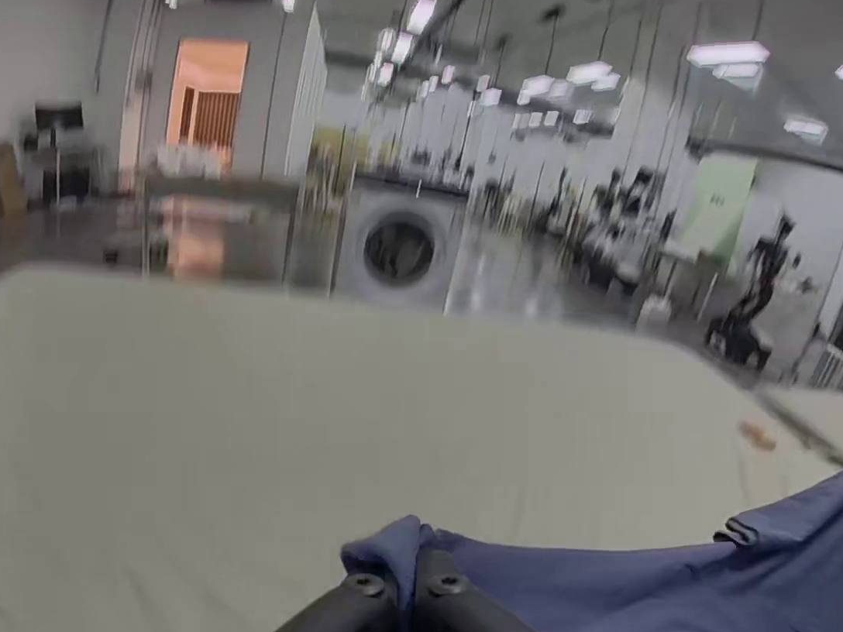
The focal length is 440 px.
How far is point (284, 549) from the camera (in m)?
0.392
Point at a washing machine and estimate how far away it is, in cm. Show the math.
Location: (401, 228)
Opposite edges: (342, 230), (458, 253)
Span in the image = √((458 − 342)² + (253 − 230)²) = 118 px
Real span ≈ 60.2 cm
Depth = focal length × real span / span in the image = 440 × 60.2 / 118 = 224.5 cm
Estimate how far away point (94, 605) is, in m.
0.274
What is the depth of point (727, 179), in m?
4.328
